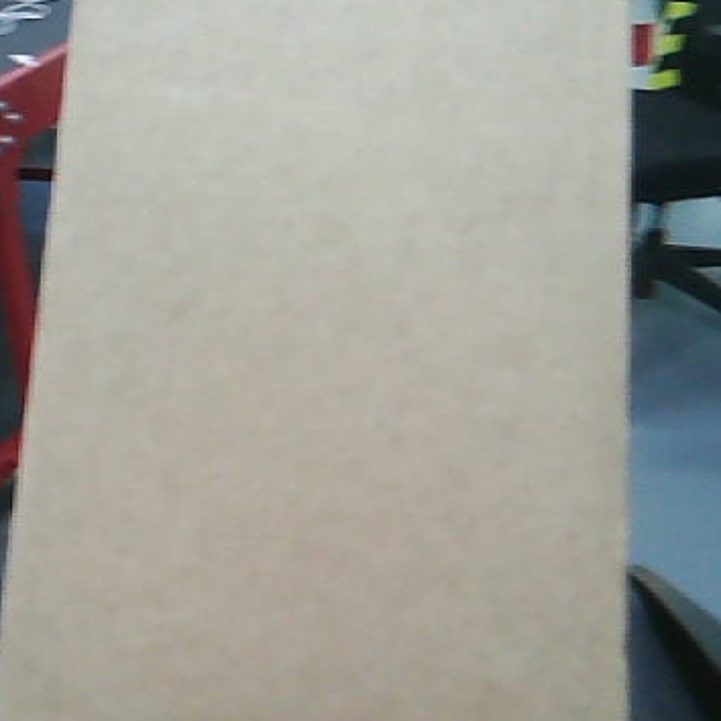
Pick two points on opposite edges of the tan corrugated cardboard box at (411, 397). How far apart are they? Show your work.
True size ≈ 4.9 cm
Endpoints: (31, 396), (625, 398)
Apparent size = √((625 − 31)² + (398 − 396)²) = 594 px
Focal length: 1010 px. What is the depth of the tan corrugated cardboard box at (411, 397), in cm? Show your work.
Distance = focal length × true size ÷ apparent size = 1010 × 4.9 ÷ 594 = 8.3 cm
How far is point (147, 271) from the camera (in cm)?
8.5
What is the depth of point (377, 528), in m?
0.080
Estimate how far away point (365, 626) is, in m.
0.079
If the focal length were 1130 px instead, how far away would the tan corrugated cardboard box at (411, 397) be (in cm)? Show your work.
Distance = focal length × true size ÷ apparent size = 1130 × 4.9 ÷ 594 = 9.3 cm
